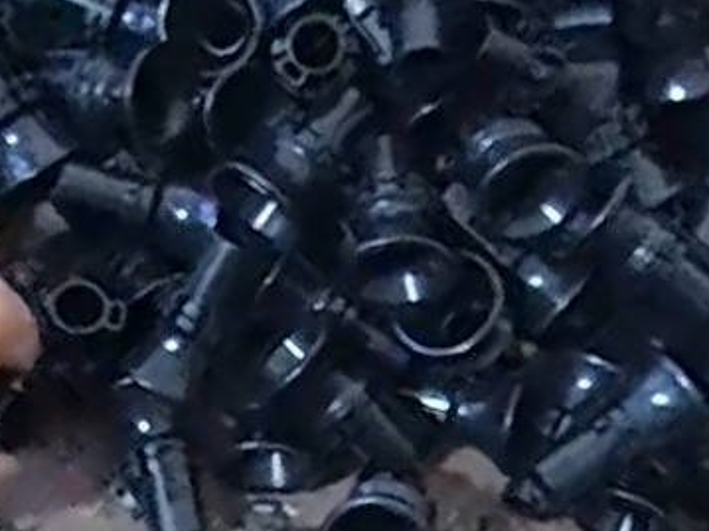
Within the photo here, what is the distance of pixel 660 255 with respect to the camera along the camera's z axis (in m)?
0.324

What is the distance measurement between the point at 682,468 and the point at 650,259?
0.202 ft

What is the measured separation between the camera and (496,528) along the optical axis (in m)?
0.349

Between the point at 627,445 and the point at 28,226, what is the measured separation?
19.6cm

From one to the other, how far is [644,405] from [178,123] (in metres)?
0.157

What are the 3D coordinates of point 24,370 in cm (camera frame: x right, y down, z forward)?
(-8.1, 2.6, 29.3)

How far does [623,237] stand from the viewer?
317 mm

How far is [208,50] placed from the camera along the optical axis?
372 mm

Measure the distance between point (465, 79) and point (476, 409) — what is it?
91 millimetres

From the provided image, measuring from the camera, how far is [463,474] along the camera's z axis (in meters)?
0.357

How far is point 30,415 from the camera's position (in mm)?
337

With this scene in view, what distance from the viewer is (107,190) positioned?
33.8 centimetres

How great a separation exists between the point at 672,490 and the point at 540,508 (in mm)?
37

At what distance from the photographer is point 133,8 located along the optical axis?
36.6 centimetres

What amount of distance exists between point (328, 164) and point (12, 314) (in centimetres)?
9.6

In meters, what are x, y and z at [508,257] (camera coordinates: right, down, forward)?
(0.042, -0.002, 0.333)

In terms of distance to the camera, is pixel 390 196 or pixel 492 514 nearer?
pixel 390 196

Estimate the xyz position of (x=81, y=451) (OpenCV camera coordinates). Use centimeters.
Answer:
(-7.8, 5.3, 34.2)

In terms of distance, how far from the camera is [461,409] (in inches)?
13.14
